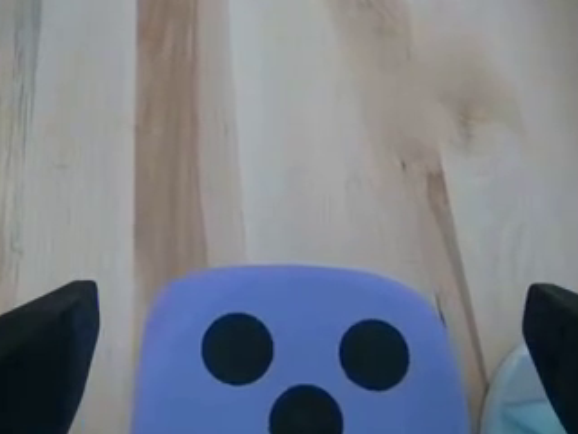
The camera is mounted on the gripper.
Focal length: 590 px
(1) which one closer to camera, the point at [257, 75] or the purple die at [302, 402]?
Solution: The purple die at [302, 402].
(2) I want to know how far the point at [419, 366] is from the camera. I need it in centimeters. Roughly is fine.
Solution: 14 cm.
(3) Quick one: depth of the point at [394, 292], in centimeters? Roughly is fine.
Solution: 15 cm.
